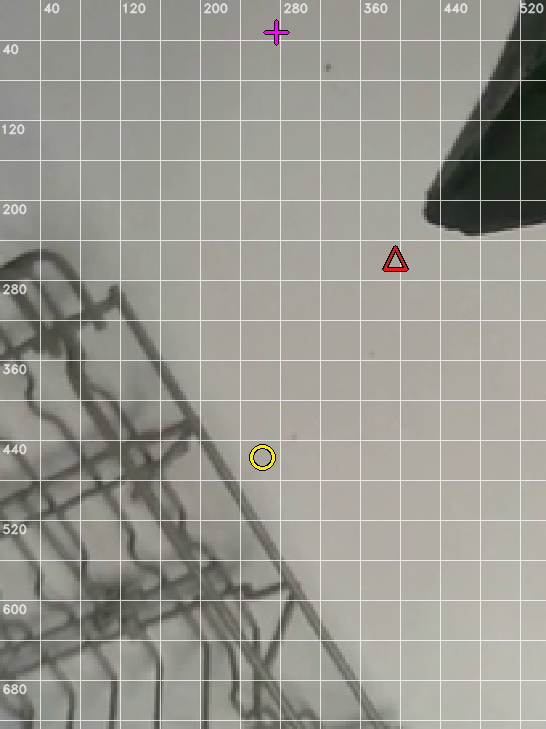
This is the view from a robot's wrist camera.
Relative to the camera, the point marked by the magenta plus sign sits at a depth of 339mm.
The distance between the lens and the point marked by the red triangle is 350mm.
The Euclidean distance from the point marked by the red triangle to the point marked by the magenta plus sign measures 93mm.
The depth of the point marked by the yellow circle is 387mm.
